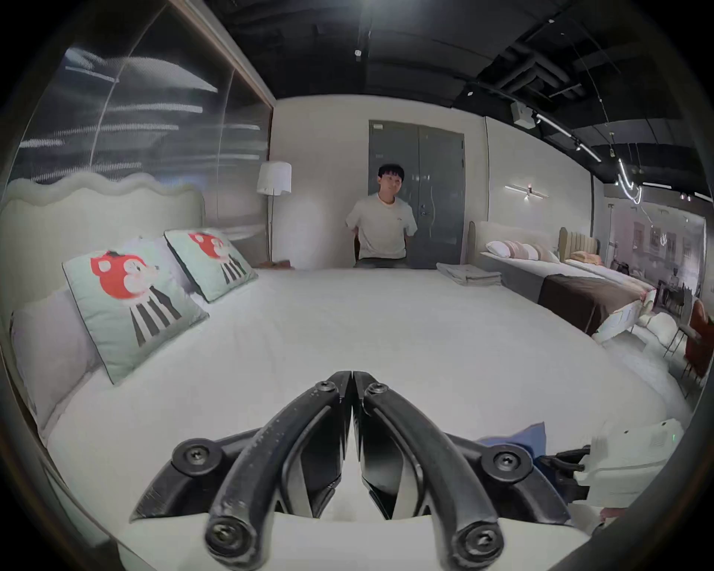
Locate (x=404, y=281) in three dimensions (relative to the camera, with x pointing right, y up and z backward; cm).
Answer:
(24.3, 2.0, -109.0)

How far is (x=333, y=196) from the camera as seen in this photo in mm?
2588

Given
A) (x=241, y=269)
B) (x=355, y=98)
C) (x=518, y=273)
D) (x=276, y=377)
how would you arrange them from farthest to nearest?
(x=355, y=98), (x=518, y=273), (x=241, y=269), (x=276, y=377)

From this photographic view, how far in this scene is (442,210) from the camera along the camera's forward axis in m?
2.729

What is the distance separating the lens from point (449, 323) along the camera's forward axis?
0.628 meters

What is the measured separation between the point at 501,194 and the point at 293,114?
3.328m

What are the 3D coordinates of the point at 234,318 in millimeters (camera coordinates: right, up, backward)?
(-407, -112, -616)

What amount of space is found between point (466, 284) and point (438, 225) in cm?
203.8

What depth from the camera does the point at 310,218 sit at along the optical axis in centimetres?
263.3

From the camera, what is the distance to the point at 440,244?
9.436 ft

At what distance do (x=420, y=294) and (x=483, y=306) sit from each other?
0.905 ft

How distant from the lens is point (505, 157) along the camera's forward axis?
2455mm

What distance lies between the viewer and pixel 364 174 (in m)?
2.543

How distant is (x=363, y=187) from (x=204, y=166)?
192.0cm

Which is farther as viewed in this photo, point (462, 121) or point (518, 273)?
point (462, 121)

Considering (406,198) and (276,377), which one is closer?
(276,377)

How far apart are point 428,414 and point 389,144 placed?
303.0 cm

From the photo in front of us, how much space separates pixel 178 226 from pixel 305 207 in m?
1.828

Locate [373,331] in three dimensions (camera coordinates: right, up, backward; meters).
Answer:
(0.043, -0.129, -0.582)

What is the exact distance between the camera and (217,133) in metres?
1.233

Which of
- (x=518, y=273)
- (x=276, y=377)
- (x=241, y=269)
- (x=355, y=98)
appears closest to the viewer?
(x=276, y=377)

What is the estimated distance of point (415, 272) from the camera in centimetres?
128.5
